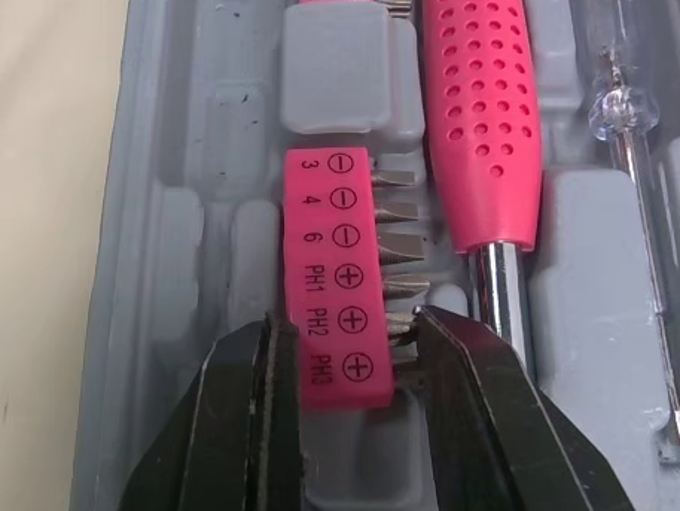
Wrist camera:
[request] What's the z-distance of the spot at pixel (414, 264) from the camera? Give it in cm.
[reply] 11.5 centimeters
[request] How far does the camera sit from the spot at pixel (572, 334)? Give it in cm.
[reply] 10.4 centimeters
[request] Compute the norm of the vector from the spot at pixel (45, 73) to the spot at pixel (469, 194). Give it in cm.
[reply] 10.5 centimeters
